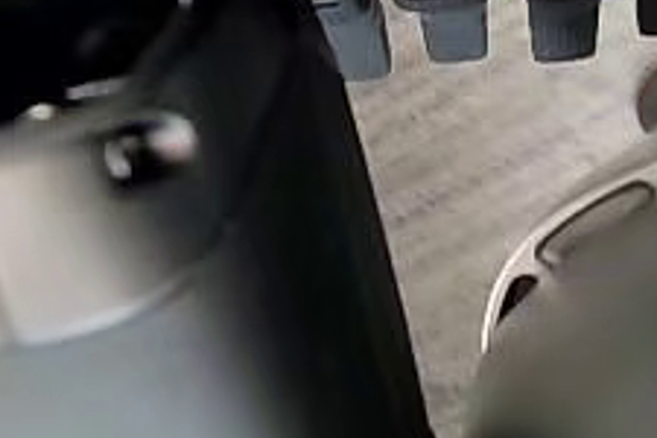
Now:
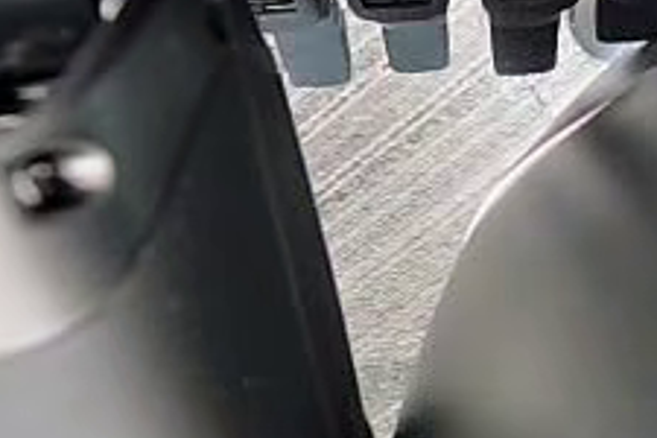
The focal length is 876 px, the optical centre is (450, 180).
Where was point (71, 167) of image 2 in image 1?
moved
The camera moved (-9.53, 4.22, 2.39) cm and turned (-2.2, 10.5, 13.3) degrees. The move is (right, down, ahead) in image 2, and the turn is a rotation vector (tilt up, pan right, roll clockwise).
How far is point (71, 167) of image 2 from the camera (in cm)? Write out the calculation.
Same point in image 1: it moved, so can't triangulate
Depth by eye: about 4.7 cm
